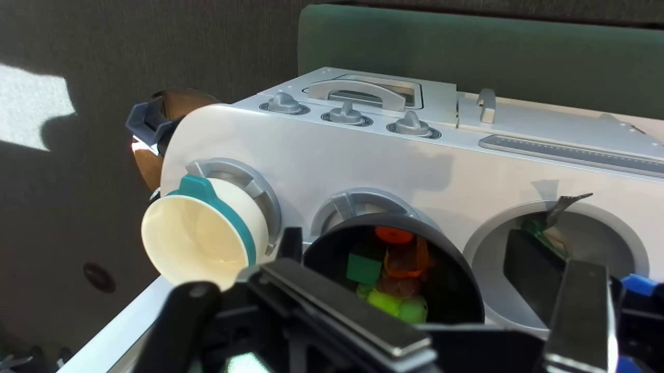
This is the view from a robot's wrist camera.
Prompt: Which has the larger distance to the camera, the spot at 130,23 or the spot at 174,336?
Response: the spot at 130,23

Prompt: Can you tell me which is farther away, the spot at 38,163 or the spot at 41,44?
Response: the spot at 38,163

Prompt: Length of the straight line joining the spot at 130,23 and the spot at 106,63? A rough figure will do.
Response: 0.2 m

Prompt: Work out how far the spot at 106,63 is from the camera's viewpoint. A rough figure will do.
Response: 1.5 m

